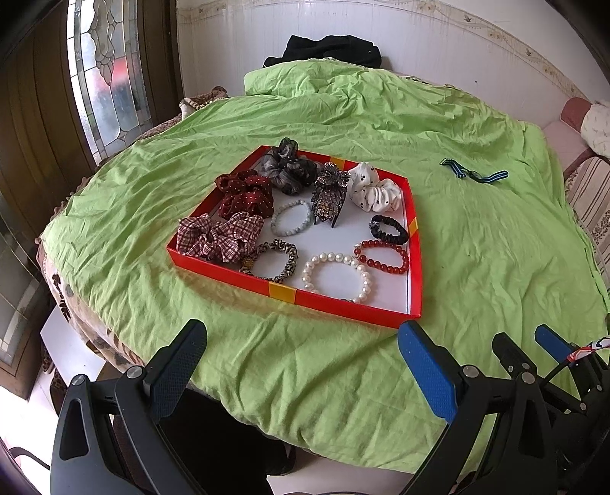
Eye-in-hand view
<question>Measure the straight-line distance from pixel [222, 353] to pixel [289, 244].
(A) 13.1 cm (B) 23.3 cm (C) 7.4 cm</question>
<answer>(A)</answer>
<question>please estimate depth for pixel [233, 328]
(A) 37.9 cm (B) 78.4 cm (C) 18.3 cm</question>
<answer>(C)</answer>
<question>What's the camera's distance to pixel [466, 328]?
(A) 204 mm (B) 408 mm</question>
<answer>(A)</answer>
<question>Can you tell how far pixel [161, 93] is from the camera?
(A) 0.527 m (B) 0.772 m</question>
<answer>(B)</answer>
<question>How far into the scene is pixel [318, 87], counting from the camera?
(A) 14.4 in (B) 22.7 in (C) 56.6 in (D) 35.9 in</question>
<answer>(B)</answer>
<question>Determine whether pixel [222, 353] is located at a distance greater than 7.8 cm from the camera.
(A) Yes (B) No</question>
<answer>(A)</answer>
